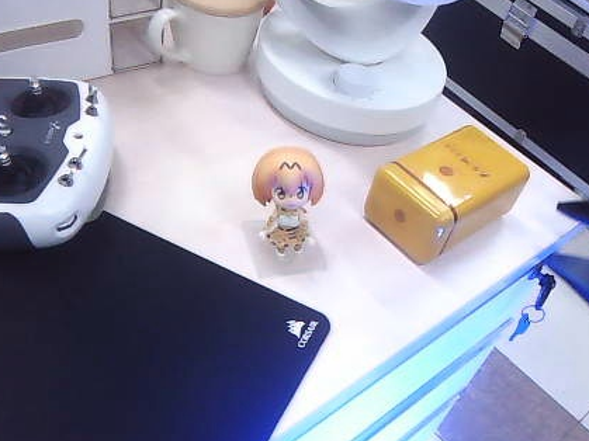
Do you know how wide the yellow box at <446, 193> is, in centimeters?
9.3 centimeters
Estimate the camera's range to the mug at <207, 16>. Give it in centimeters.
62.8 centimeters
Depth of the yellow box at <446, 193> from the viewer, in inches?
21.6 inches
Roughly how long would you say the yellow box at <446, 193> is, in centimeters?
15.0 centimeters
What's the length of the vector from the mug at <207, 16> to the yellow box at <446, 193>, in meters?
0.300 meters
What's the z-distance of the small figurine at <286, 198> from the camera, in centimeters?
48.7 centimeters
